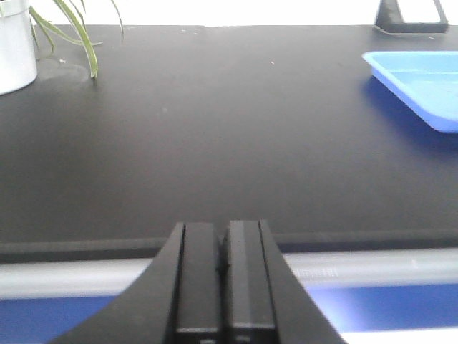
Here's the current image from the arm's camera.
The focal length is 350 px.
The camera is 22 cm above the table.
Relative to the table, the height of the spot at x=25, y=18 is 10 cm.
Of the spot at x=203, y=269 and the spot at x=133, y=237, the spot at x=133, y=237 is lower.
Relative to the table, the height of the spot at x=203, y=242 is 14 cm.
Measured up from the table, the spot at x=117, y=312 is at 16 cm.
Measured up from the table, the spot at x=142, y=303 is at 16 cm.
